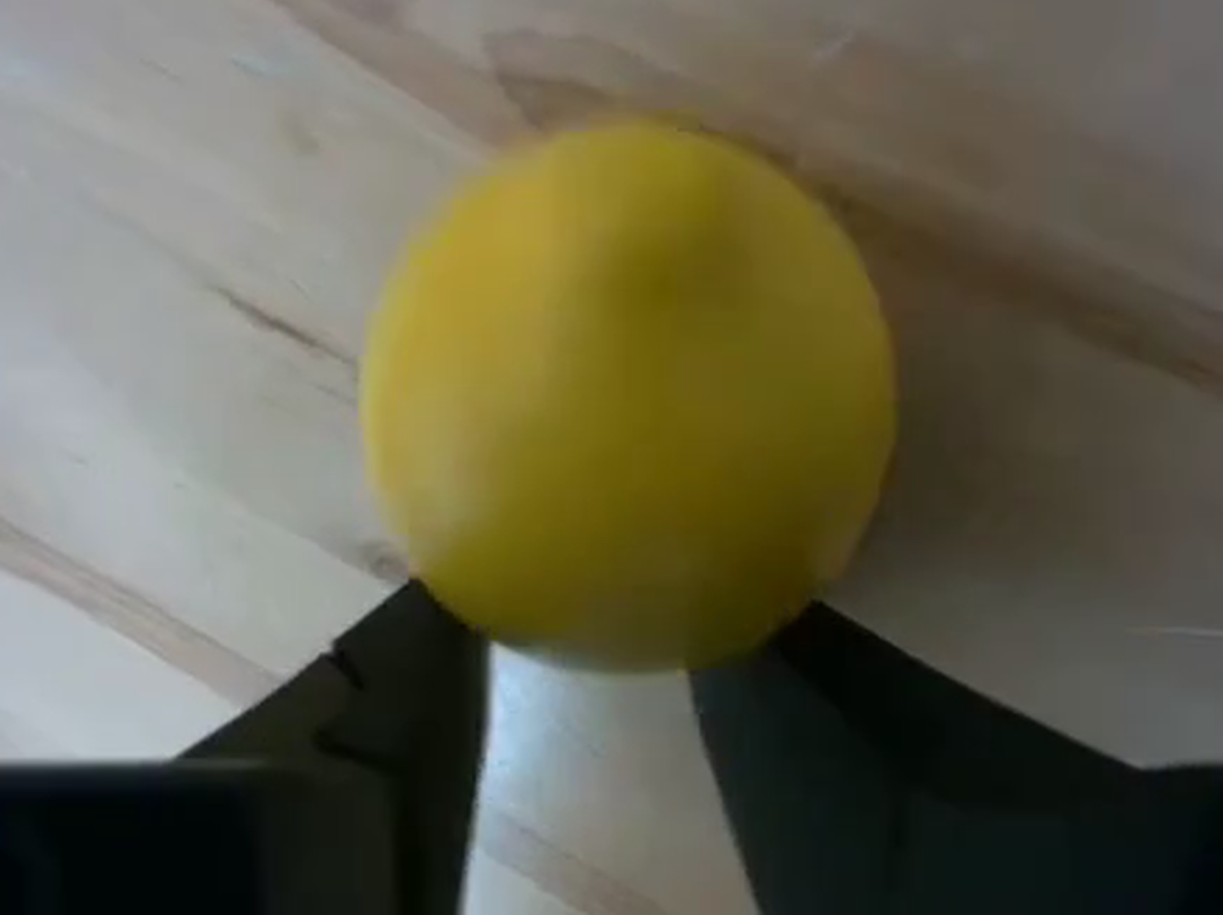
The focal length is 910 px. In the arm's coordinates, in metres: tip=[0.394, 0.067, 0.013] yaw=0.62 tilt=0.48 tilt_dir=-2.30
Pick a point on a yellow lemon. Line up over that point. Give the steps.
Yellow lemon: at (631, 393)
Where the gripper would land: (606, 554)
Gap right in the image ≈ 0.012 m
Gap up in the image ≈ 0.036 m
Image right, in the arm's axes = (cos(yaw), sin(yaw)) = (cos(0.62), sin(0.62)) = (0.814, 0.581)
Image up, in the arm's axes = (-sin(yaw), cos(yaw)) = (-0.581, 0.814)
Move = gap right × image right + gap up × image up = 0.012 × (0.814, 0.581) + 0.036 × (-0.581, 0.814) = (-0.011, 0.036) m
Goal = tip + move = (0.394, 0.067) + (-0.011, 0.036) = (0.383, 0.103) m
Length of the move = √((-0.011)² + 0.036²) = 0.038 m
Already lined up (within 0.02 m)? 0.038 ≥ 0.02, so no
